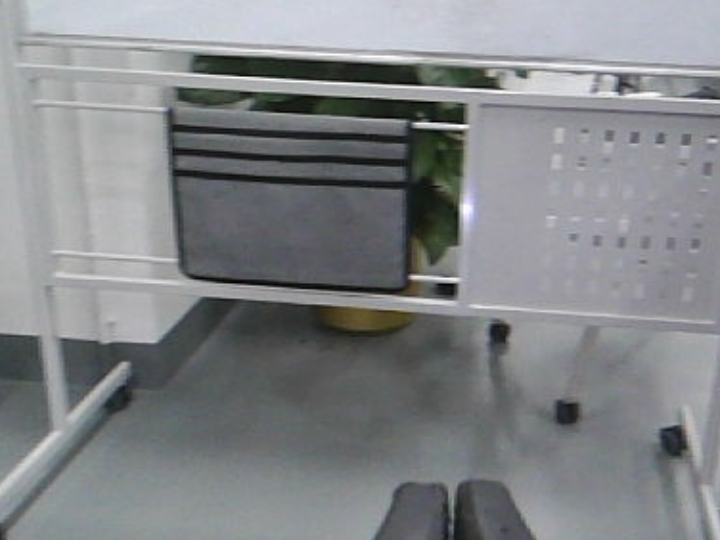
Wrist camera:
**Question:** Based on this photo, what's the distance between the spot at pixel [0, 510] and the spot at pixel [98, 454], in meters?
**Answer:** 0.28

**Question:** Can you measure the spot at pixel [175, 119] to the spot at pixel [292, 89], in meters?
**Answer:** 0.21

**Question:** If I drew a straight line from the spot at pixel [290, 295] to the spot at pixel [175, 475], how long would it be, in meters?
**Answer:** 0.48

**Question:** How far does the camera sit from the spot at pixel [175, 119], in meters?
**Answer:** 1.60

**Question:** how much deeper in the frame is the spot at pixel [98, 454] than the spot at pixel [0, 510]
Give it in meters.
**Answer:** 0.26

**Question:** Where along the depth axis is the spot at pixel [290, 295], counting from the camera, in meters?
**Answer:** 1.66

